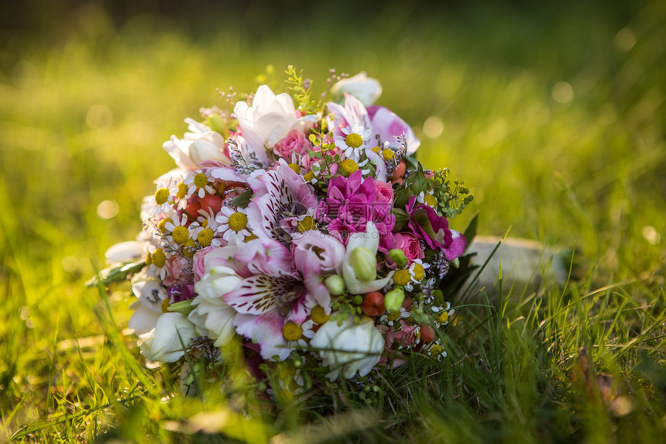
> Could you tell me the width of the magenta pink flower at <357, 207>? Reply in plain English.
The magenta pink flower at <357, 207>: about 4.6 cm.
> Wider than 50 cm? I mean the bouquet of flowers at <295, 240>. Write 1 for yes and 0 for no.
0
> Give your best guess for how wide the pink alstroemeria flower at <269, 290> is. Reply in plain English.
Something like 7.0 cm.
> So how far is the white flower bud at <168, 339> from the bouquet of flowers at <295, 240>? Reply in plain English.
Roughly 10.2 cm.
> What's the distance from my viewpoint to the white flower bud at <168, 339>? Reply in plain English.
I'd estimate 41.0 cm.
